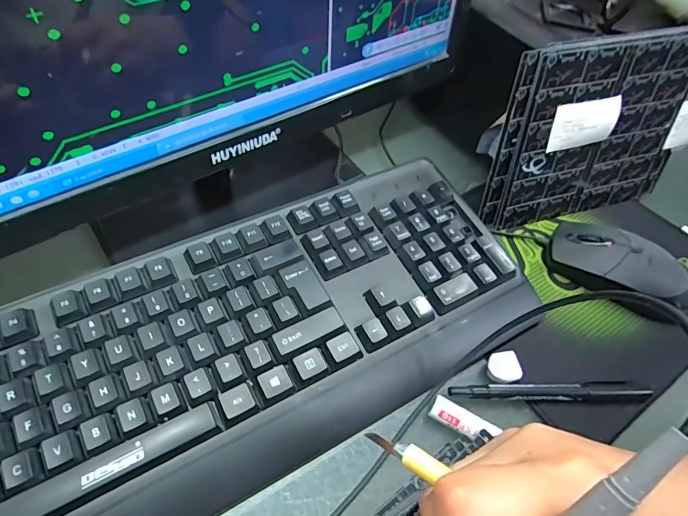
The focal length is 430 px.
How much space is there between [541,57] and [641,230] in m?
0.236

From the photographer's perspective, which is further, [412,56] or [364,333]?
[412,56]

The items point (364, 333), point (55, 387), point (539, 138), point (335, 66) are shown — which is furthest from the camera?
point (539, 138)

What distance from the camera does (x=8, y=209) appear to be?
22.7 centimetres

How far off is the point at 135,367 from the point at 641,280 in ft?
1.193

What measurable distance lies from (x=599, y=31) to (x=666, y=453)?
0.351 m

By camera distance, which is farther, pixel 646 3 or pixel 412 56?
pixel 646 3

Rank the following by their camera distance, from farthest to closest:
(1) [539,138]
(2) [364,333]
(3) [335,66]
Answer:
(1) [539,138], (3) [335,66], (2) [364,333]

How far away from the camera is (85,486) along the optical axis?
8.06 inches

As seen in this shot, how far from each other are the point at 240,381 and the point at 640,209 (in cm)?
42.2

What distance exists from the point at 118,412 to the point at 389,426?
164mm

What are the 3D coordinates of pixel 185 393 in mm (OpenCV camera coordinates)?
(-91, 77, 238)

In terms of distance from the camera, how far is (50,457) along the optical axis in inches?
8.18

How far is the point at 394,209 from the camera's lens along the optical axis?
0.336 meters

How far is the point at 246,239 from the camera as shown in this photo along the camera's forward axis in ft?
0.973

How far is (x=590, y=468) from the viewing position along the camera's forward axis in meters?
0.154

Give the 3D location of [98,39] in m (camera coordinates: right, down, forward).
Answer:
(-0.249, -0.221, 0.412)

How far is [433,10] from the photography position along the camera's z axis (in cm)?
34.6

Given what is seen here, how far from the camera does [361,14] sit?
304 mm

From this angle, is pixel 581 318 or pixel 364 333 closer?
pixel 364 333

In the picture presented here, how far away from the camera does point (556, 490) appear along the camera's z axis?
0.481ft

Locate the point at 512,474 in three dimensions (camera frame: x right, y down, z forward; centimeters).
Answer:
(5.6, 7.3, 15.2)

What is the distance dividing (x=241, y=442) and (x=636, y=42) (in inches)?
15.50
